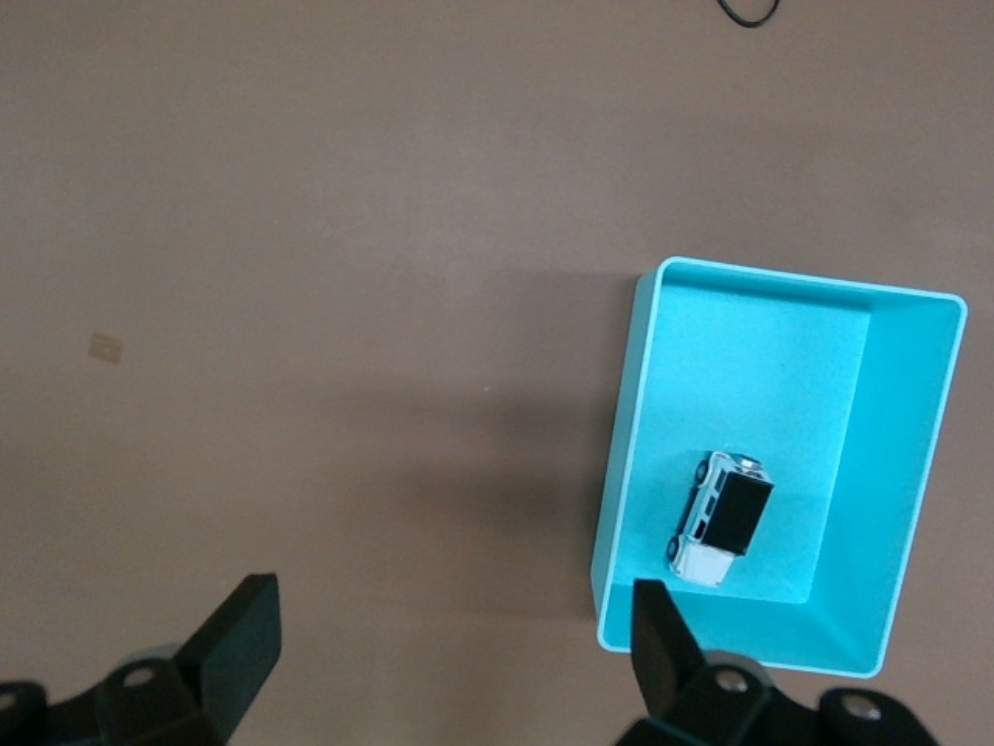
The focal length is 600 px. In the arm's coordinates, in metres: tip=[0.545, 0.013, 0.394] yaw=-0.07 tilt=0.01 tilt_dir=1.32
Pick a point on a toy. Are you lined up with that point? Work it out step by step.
Toy: at (722, 513)
Where the gripper would land: (484, 393)
Error right in the image ≈ 0.207 m
Error up in the image ≈ -0.102 m
Image right, in the arm's axes = (cos(yaw), sin(yaw)) = (cos(-0.07), sin(-0.07)) = (0.998, -0.070)
Image up, in the arm's axes = (-sin(yaw), cos(yaw)) = (0.070, 0.998)
Move = error right * image right + error up * image up = 0.207 * (0.998, -0.070) + (-0.102) * (0.070, 0.998) = (0.199, -0.116) m
New position = tip + move = (0.545, 0.013) + (0.199, -0.116) = (0.744, -0.103) m
Length of the move = sqrt(0.199^2 + (-0.116)^2) = 0.230 m
Lined up (within 0.02 m)? 0.230 >= 0.02, so no
